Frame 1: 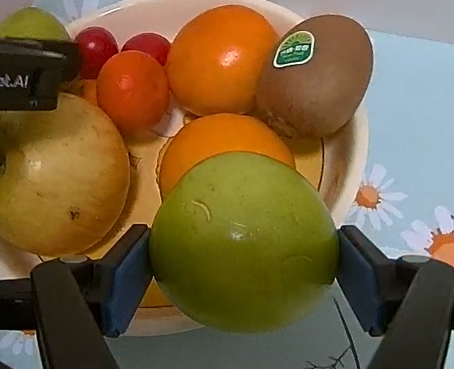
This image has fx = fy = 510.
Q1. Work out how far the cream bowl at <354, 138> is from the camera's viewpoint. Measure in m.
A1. Roughly 0.220 m

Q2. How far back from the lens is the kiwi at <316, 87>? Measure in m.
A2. Roughly 0.204 m

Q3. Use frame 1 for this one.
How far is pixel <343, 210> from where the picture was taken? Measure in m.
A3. Roughly 0.203 m

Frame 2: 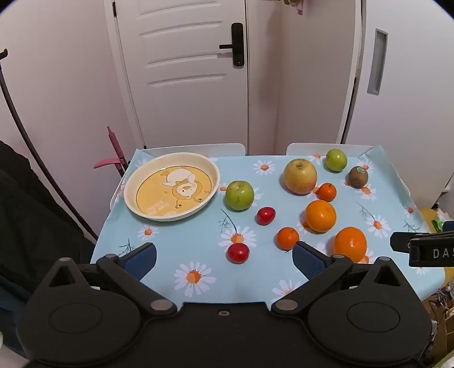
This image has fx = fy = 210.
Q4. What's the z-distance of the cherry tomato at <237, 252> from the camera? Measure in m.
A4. Roughly 0.311 m

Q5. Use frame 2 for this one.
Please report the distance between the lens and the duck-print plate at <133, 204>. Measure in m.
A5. Roughly 0.399 m

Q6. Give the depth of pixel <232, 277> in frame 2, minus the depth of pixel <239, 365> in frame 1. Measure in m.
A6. 0.093 m

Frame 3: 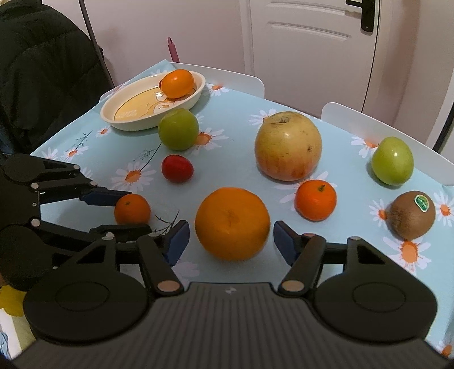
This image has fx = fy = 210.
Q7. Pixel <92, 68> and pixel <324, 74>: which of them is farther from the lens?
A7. Pixel <324, 74>

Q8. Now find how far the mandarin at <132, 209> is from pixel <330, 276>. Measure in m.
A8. Roughly 0.175 m

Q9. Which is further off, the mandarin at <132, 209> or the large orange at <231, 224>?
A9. The mandarin

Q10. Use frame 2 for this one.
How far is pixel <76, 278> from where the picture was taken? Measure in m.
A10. Roughly 0.065 m

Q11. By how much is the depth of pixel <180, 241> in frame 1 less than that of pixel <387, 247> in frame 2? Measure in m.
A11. 0.183 m

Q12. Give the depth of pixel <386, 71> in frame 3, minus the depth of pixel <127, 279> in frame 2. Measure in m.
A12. 0.652 m

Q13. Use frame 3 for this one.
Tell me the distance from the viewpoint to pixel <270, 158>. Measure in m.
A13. Roughly 0.199 m

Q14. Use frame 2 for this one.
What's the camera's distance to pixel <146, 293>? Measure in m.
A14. Roughly 0.066 m

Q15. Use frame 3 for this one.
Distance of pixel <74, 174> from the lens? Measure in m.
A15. Roughly 0.166 m

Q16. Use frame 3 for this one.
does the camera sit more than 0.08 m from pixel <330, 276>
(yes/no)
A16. Yes

